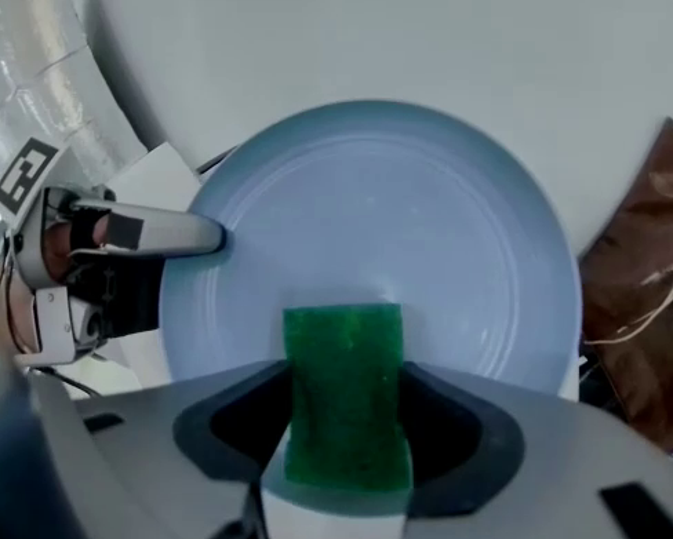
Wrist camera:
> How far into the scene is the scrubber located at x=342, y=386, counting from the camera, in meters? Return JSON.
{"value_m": 0.087}
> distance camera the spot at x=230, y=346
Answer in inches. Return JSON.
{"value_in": 5.2}
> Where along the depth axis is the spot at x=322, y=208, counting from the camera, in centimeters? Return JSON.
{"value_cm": 13.3}
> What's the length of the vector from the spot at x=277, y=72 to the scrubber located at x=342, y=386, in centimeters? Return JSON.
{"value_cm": 35.8}
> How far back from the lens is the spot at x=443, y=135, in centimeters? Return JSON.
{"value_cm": 10.4}
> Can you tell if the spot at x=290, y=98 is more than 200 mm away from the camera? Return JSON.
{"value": true}
